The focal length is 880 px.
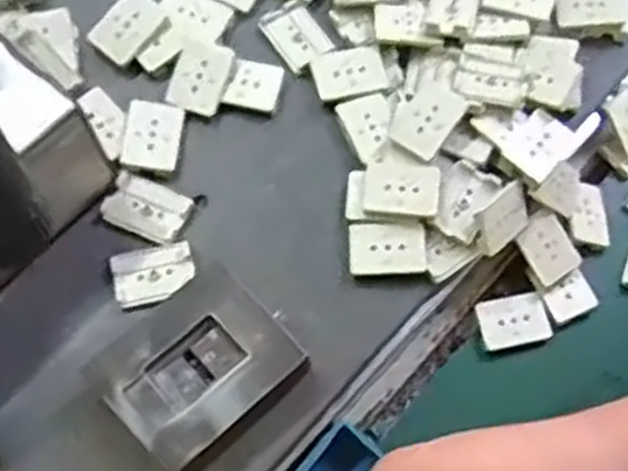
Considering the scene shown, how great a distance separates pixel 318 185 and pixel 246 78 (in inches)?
2.72

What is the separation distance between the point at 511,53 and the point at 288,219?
14.9 centimetres

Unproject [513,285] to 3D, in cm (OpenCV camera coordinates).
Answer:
(11.2, 2.8, 48.2)

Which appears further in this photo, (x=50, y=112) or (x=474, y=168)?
(x=474, y=168)

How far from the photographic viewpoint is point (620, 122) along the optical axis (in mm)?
485

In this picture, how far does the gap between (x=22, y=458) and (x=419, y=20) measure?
29.6 centimetres

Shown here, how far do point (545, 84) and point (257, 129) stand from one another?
0.153 meters

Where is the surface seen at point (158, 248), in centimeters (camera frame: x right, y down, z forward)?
(-7.5, 0.7, 44.4)

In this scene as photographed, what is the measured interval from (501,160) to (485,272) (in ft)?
0.204

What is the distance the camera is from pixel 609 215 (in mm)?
488

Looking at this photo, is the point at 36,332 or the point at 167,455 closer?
the point at 167,455

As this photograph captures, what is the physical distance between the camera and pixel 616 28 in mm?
483

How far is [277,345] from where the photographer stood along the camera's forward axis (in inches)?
16.05

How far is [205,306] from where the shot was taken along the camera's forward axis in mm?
415

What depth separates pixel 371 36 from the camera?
479 millimetres

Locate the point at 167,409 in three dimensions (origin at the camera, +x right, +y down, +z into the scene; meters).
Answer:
(-0.065, 0.079, 0.404)

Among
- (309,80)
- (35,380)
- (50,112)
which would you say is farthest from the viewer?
(309,80)

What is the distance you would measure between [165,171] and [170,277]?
0.056 meters

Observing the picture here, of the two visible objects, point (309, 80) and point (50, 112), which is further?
point (309, 80)

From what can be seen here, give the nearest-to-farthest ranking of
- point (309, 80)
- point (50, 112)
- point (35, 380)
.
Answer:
point (50, 112)
point (35, 380)
point (309, 80)

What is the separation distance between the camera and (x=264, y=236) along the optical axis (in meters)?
0.450

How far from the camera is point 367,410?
45.0cm

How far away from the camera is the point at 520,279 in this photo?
0.478 m
